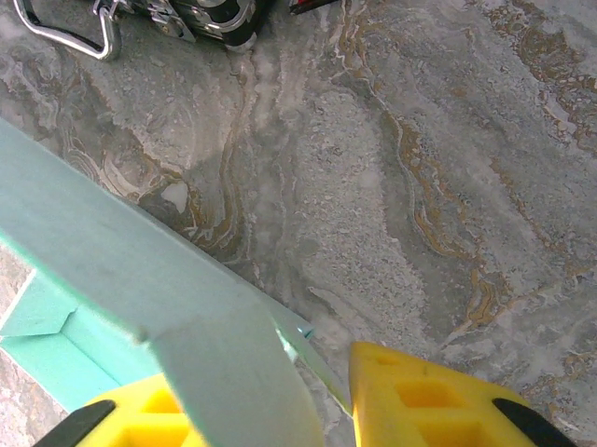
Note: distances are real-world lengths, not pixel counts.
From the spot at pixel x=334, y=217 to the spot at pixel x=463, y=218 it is 7.3 centimeters.
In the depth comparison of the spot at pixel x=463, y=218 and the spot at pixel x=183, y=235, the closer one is the spot at pixel x=463, y=218.
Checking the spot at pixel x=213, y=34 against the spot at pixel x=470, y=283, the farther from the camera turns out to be the spot at pixel x=213, y=34.
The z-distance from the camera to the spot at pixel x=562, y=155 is 19.9 centimeters.
